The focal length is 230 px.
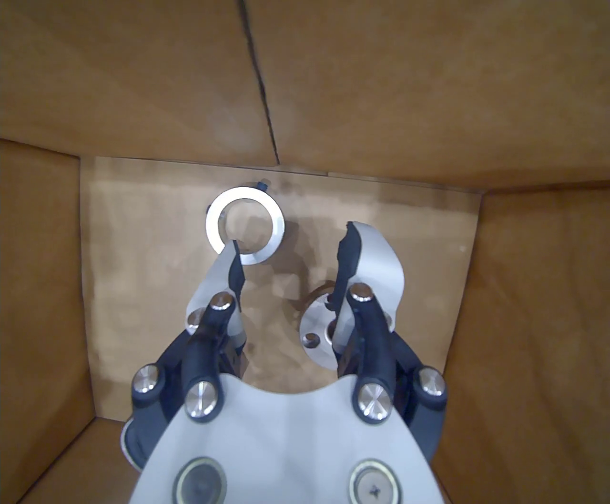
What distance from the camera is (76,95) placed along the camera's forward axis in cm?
6.2

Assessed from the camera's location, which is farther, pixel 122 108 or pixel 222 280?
pixel 222 280

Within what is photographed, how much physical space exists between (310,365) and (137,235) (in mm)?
159

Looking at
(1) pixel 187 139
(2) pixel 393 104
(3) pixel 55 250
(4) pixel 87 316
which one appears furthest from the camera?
(4) pixel 87 316

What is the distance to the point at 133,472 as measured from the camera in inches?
5.80

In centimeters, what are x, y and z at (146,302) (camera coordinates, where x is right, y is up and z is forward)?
(-11.1, -4.5, 16.8)

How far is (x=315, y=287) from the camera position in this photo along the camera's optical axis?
0.163 meters

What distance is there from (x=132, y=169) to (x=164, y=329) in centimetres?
11.9

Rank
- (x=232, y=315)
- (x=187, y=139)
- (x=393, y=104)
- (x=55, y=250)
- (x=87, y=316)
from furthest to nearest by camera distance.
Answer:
(x=87, y=316) > (x=55, y=250) > (x=187, y=139) > (x=232, y=315) > (x=393, y=104)

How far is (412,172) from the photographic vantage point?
4.99 inches

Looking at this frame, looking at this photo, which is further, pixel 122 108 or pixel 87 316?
pixel 87 316

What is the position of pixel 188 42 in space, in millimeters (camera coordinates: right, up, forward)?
(-19, 37, 40)

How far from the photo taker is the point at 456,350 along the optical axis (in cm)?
16.4

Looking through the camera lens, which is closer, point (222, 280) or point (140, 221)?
point (222, 280)

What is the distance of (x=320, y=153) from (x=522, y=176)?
0.100 m

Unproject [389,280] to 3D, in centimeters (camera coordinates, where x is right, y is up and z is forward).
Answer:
(3.5, -1.4, 8.3)

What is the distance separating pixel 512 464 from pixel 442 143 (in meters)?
0.175

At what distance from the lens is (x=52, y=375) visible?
14.4 cm

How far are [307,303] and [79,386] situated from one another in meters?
0.194

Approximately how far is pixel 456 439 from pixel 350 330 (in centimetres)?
16.6

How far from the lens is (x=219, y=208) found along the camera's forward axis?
0.472ft

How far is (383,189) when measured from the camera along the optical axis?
0.154 meters

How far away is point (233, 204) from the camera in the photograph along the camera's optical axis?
15.7cm
